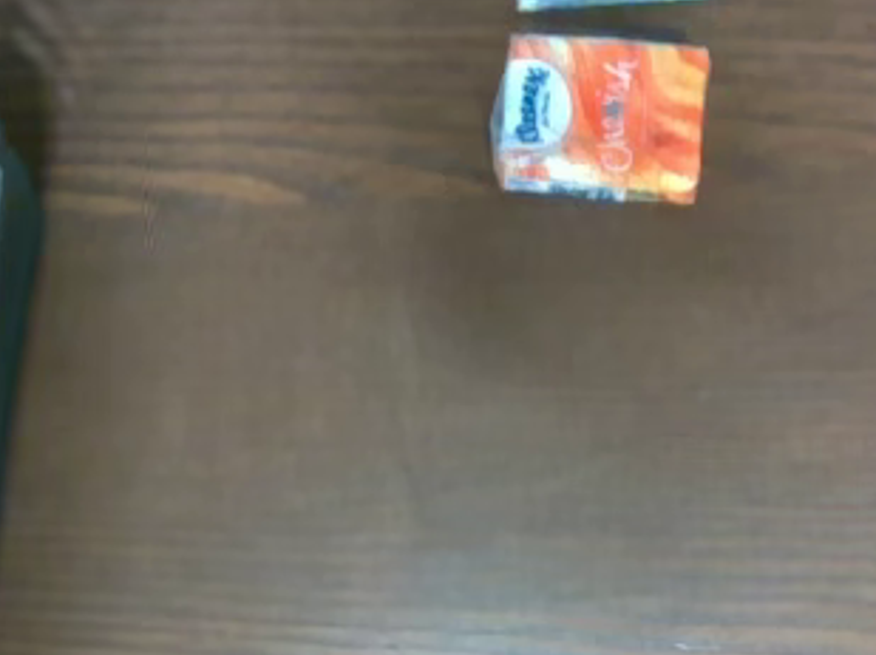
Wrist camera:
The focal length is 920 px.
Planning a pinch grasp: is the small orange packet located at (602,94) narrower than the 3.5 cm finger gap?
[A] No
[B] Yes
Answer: A
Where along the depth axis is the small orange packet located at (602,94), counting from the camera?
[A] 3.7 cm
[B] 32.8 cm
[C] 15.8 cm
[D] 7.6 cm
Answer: B
